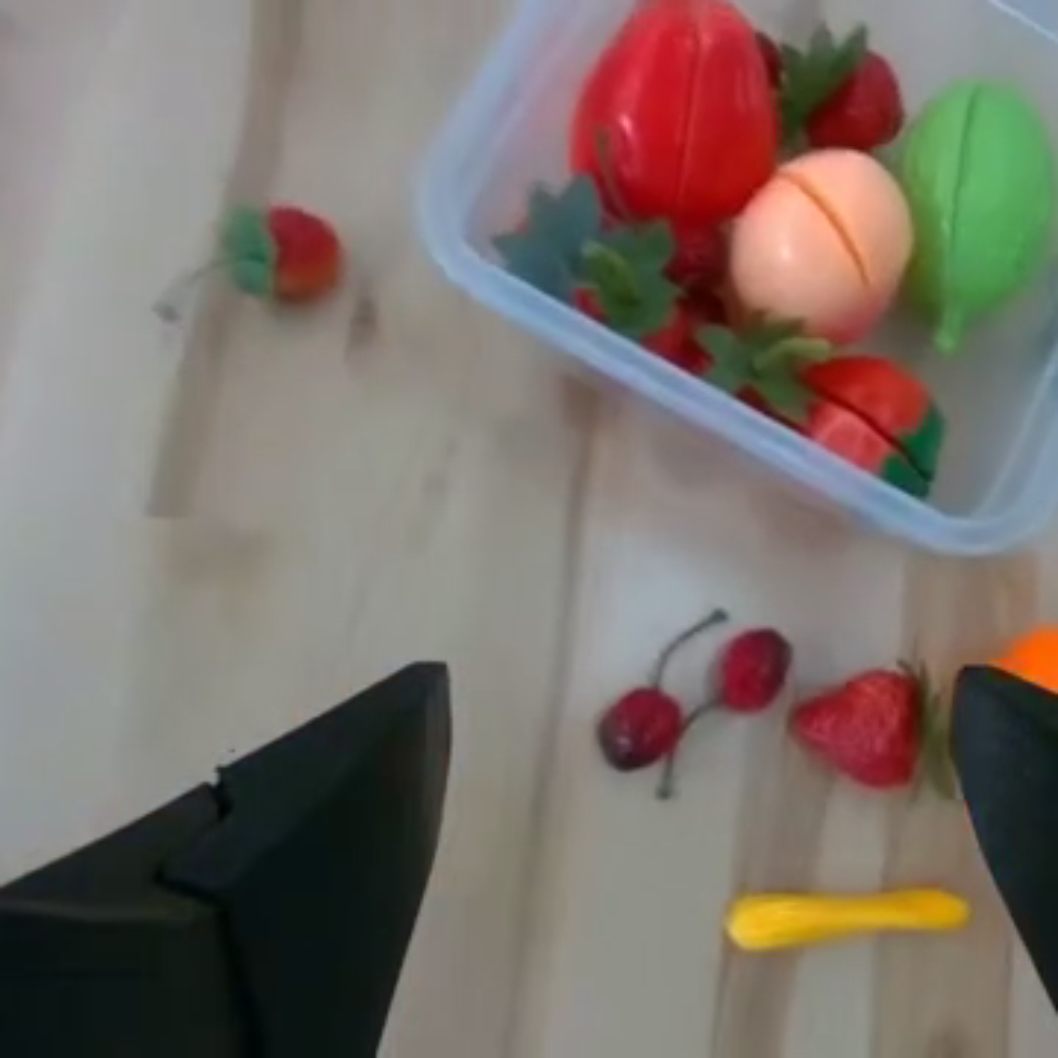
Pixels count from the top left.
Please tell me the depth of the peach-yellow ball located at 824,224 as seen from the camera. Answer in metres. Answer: 0.244 m
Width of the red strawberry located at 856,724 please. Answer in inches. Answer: 1.4 in
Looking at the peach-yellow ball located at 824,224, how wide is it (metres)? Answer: 0.045 m
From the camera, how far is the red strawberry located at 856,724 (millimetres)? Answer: 254 mm
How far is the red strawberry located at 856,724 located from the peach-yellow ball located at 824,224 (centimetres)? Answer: 13.1 cm
